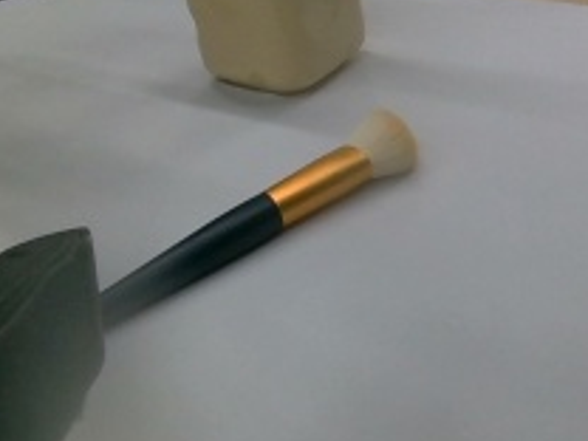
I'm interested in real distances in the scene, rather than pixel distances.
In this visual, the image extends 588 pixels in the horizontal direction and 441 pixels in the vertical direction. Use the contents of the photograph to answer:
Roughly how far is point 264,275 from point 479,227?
0.277ft

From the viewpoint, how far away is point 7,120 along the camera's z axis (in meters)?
0.372

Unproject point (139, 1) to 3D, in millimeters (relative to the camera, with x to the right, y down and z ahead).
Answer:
(-129, -185, 524)

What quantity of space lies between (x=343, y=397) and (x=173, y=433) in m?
0.051

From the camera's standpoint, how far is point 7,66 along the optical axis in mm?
445

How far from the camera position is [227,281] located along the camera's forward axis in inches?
9.17

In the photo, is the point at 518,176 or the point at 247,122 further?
the point at 247,122

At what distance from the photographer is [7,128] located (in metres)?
0.362

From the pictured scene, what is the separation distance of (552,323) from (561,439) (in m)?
0.041

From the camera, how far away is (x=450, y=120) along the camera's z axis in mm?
300

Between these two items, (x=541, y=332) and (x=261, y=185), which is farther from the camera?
(x=261, y=185)

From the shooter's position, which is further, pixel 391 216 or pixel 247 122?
pixel 247 122

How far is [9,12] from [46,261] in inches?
21.87

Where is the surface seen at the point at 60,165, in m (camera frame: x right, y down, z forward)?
(-0.117, -0.028, 0.320)

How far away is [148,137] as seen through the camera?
330 mm

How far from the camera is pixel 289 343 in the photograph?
20.4cm

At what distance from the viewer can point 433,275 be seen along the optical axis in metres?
0.218

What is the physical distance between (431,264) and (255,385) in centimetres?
7.7

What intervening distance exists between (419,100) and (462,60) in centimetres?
5.3

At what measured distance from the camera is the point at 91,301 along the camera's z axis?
0.086 metres

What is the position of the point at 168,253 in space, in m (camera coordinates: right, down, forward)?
(-0.046, 0.012, 0.232)

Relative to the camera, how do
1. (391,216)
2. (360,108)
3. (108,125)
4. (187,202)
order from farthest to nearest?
(108,125), (360,108), (187,202), (391,216)

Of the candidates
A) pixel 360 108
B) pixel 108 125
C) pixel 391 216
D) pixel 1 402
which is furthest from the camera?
pixel 108 125
